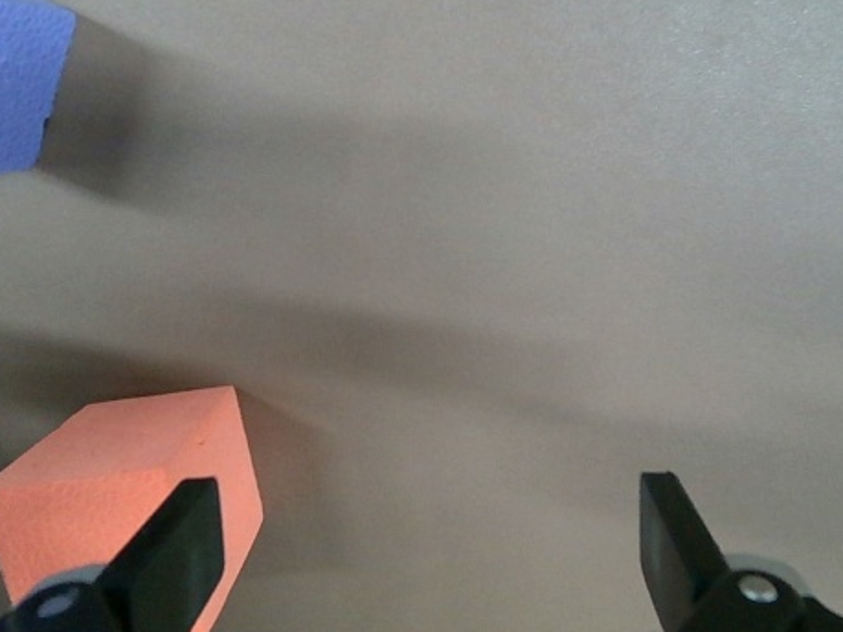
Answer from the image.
**Question:** In a left-right flipped copy of this image, is the orange block seen at 61,511 to the right or left of the gripper?
**Answer:** right

**Question:** In the unaltered camera image, is the orange block seen at 61,511 to the left or right of the gripper?
**Answer:** left

